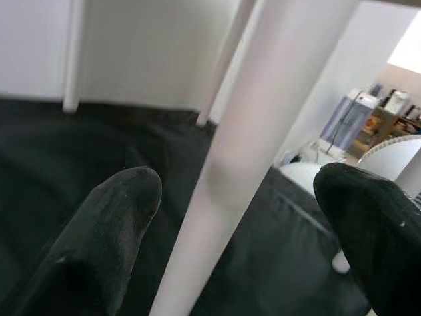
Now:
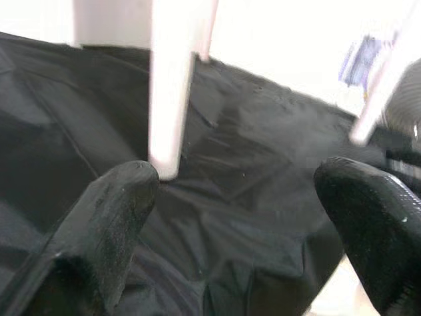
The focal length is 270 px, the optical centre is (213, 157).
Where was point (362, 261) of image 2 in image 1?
on the gripper
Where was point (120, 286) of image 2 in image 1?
on the gripper
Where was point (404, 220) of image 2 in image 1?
on the gripper
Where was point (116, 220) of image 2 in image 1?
on the gripper
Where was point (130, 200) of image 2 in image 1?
on the gripper
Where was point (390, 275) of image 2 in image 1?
on the gripper
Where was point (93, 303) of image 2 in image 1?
on the gripper
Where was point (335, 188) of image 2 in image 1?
on the gripper
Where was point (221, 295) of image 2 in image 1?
out of view
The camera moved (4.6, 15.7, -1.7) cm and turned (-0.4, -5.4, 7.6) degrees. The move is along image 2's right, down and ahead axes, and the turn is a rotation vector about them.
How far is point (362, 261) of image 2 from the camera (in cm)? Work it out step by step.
In image 1: it moves with the camera, so can't triangulate
Depth by eye ≈ 7.2 cm
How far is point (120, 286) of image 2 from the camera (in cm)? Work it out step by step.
In image 1: it moves with the camera, so can't triangulate
Depth by eye ≈ 7.2 cm
